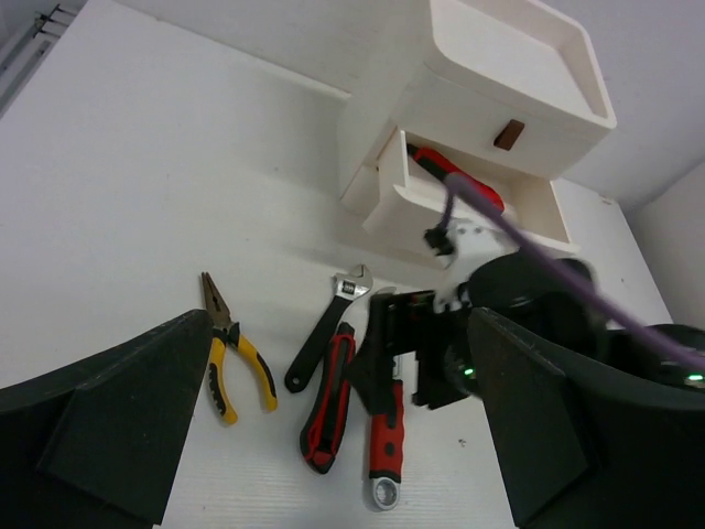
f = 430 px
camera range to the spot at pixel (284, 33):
67 cm
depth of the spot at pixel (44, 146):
47 cm
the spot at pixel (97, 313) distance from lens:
40 cm
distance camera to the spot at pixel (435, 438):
48 cm
